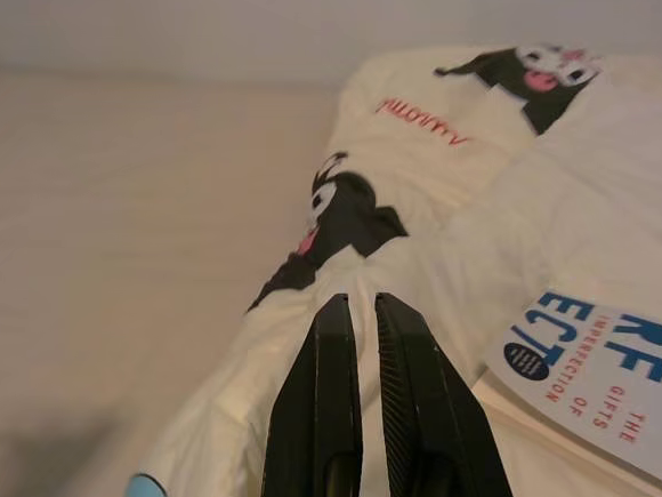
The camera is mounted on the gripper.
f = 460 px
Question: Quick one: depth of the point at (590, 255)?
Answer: It's roughly 415 mm from the lens.

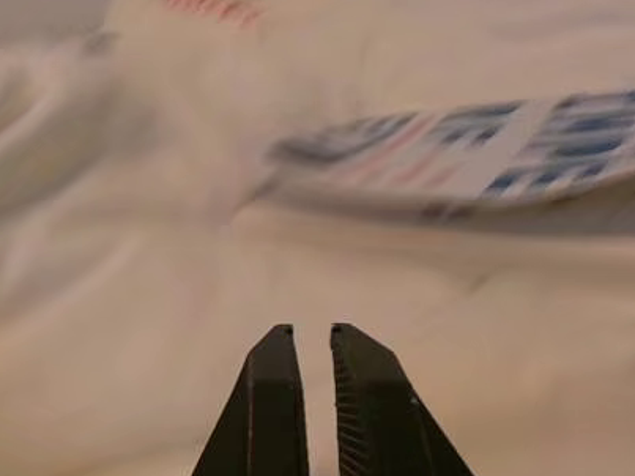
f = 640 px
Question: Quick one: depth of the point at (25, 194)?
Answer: It's roughly 196 mm from the lens.

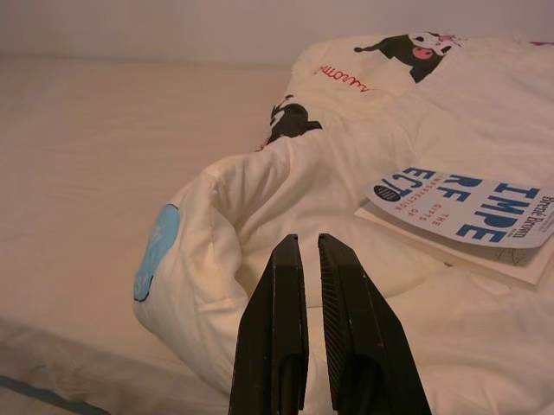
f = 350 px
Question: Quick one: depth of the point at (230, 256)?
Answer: It's roughly 261 mm from the lens.

